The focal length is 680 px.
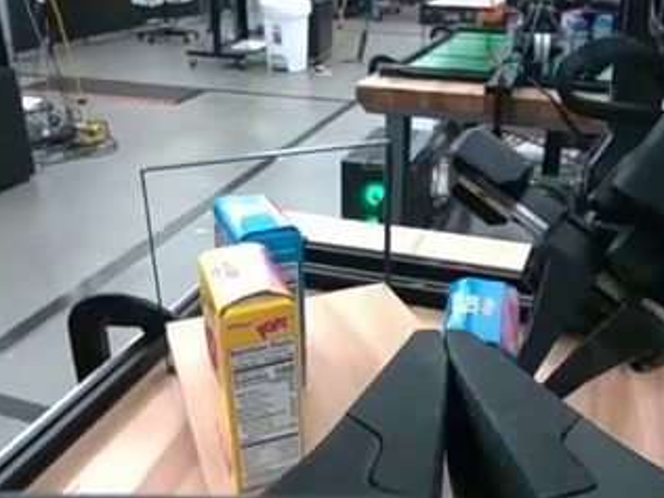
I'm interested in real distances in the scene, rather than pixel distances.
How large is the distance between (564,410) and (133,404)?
20.40 inches

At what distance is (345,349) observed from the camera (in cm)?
52.6

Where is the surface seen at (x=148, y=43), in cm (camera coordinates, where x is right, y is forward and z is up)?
(-148.1, 564.2, 167.4)

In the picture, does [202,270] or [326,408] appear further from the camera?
[326,408]

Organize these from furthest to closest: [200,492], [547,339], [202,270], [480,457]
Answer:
[200,492] → [202,270] → [547,339] → [480,457]

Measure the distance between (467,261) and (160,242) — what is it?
2147 mm

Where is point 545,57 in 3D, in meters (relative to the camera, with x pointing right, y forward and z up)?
(0.489, 1.519, 0.438)

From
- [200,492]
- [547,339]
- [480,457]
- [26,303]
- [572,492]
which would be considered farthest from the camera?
[26,303]

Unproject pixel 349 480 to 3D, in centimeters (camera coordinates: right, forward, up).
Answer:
(0.2, 6.0, -2.0)

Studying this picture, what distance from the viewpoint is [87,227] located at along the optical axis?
284.9 cm

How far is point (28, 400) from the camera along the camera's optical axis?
1818mm

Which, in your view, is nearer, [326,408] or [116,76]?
[326,408]

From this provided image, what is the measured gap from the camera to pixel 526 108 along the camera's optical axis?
1.550 metres

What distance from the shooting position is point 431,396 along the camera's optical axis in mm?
79

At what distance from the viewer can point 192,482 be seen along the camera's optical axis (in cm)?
47.1

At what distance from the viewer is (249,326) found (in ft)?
1.151

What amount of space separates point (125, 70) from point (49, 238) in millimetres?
2715

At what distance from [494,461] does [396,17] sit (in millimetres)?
5528

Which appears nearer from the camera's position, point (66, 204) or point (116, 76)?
point (66, 204)

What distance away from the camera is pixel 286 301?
35.3 cm

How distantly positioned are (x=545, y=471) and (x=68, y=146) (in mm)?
4032

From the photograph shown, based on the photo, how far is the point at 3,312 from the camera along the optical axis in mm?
2246

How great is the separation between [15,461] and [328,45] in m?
5.098
